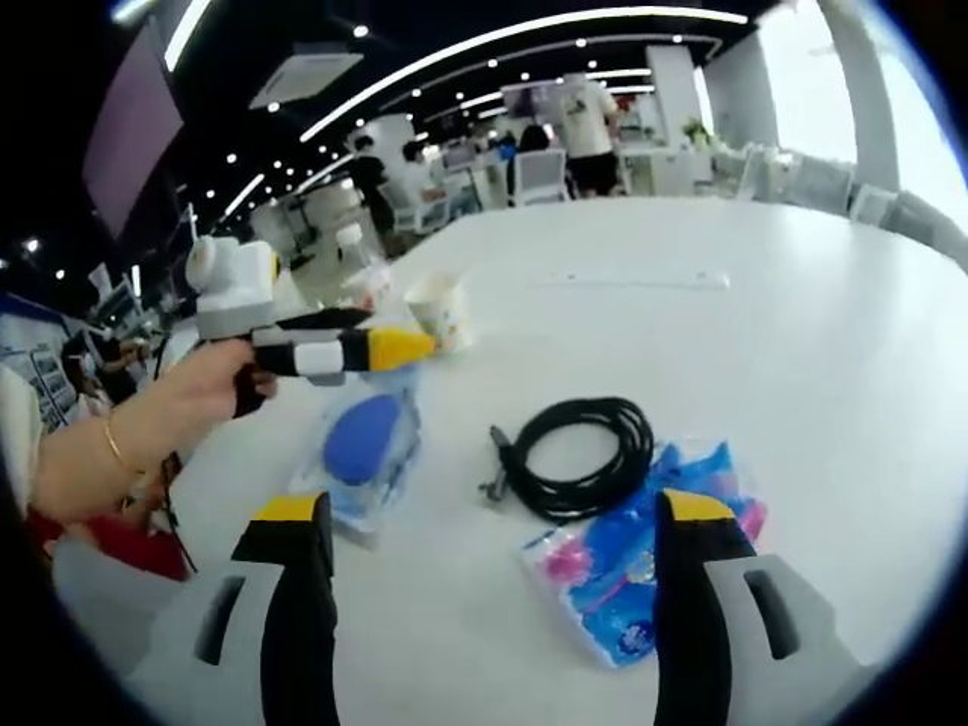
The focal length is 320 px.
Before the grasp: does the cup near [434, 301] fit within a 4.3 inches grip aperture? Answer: yes
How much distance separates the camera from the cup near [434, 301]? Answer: 0.330 meters
